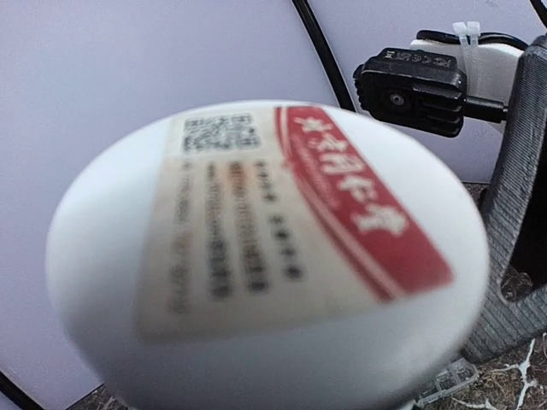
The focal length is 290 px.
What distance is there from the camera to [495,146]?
21.46 inches

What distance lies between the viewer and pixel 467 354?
4.8cm

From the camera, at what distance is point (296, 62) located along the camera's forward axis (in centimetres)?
76.9

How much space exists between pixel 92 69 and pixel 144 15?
0.177m

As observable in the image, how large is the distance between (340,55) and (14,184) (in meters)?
0.909

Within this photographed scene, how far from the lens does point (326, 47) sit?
2.598 ft

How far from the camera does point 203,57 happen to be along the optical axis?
62.8cm

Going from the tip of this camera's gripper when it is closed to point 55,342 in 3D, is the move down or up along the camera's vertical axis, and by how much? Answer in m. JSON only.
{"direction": "down", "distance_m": 0.254}

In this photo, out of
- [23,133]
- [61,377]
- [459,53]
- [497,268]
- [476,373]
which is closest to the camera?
[497,268]

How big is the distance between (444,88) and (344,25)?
2.550ft

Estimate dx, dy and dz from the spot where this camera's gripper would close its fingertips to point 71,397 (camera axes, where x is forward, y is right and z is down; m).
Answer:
(0.406, -0.480, 0.415)

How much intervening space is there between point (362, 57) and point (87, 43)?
0.707m

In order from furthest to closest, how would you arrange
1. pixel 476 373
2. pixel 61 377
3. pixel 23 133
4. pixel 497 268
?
pixel 61 377 → pixel 23 133 → pixel 476 373 → pixel 497 268

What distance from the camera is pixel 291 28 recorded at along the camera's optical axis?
748 mm

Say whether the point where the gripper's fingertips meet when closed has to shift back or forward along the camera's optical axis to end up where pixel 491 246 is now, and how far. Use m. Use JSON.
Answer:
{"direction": "back", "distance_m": 0.039}

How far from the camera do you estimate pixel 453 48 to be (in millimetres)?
98

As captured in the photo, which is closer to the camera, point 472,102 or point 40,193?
point 472,102

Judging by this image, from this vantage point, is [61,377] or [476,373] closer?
[476,373]

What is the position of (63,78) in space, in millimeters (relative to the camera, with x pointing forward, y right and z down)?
(468, -421, -266)

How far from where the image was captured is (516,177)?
0.172 feet

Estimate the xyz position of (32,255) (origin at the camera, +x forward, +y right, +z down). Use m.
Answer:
(0.467, -0.486, 0.103)

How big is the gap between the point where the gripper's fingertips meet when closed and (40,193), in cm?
60.2

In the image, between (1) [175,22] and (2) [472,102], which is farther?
(1) [175,22]

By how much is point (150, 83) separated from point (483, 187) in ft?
2.610

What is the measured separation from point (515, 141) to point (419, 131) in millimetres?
782

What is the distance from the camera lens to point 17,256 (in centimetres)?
44.8

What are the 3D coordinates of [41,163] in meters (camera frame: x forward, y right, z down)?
(0.467, -0.454, -0.086)
